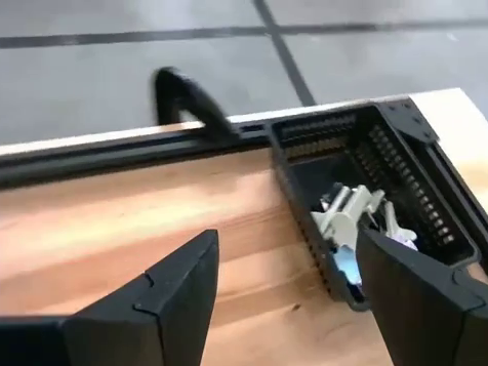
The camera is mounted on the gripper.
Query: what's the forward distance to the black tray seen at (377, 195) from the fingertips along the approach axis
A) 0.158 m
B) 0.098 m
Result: A
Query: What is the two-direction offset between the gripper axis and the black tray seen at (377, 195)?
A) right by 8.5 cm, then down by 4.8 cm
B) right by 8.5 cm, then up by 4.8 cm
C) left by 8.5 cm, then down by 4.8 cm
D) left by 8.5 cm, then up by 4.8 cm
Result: A
